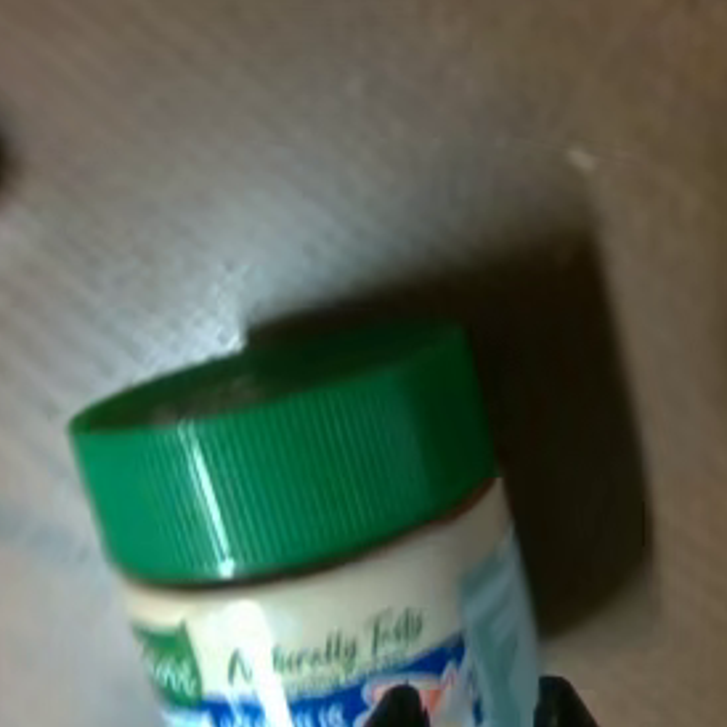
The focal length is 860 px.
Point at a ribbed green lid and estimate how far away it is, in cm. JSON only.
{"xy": [269, 460], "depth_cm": 12.6}
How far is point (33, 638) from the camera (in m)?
0.210
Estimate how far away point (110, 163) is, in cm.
17.1
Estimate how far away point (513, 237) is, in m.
0.163
